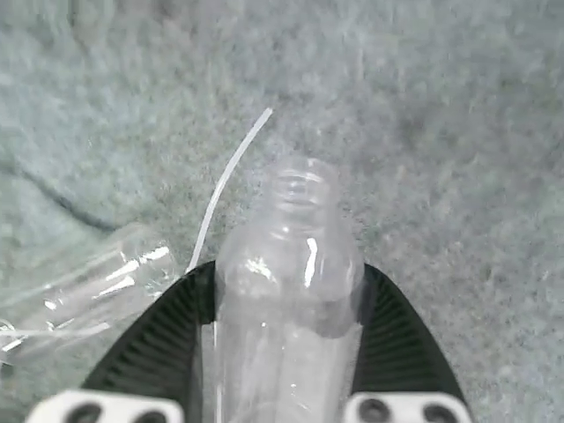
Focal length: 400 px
### Report the depth value at pixel <494, 112>. Answer in a sentence.
The camera depth at pixel <494, 112> is 0.189 m.

### I need to know which is nearer the camera, pixel <70, 278> or pixel <224, 74>. Answer in a sentence.
Of pixel <224, 74> and pixel <70, 278>, the one nearer the lens is pixel <224, 74>.

### What's the z-distance of pixel <398, 306> from the camera? Answer in a sentence.
The camera is separated from pixel <398, 306> by 0.110 m.

### Pixel <48, 169> — depth? Answer in a sentence.
The camera depth at pixel <48, 169> is 0.200 m.

### Say the depth of pixel <318, 105>. Answer in a sentence.
The z-distance from the camera to pixel <318, 105> is 0.189 m.

